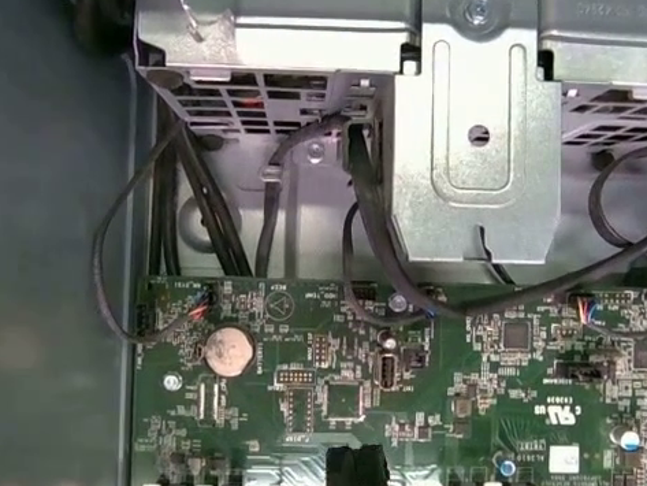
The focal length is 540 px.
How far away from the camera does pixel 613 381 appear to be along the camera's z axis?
23.6 centimetres

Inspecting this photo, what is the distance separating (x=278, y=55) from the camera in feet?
0.508

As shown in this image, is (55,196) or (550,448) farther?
(550,448)

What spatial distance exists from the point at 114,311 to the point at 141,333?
0.057 feet

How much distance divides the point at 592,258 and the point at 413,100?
14.7 cm

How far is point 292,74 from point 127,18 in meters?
0.052

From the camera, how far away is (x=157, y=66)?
0.156 m

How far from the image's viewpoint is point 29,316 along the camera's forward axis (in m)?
0.147

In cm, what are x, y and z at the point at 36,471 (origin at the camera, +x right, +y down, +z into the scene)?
(-8.1, 6.5, 15.1)

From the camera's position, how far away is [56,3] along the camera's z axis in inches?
6.15

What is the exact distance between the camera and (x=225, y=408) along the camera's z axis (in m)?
0.230

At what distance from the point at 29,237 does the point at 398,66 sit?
113mm

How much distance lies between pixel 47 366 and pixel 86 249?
43mm

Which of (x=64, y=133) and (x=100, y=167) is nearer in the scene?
(x=64, y=133)

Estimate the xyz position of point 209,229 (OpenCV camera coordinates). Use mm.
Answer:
(-50, -6, 241)

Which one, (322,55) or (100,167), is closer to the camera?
(322,55)

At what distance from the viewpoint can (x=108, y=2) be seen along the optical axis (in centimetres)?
15.2

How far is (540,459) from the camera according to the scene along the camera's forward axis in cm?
23.5

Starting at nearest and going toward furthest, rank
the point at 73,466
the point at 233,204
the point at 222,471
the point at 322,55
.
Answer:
the point at 322,55, the point at 73,466, the point at 222,471, the point at 233,204

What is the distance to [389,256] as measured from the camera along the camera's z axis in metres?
0.164

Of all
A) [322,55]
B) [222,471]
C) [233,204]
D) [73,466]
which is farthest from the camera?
[233,204]

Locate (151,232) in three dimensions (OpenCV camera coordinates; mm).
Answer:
(-78, -5, 245)

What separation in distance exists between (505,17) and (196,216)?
0.503ft
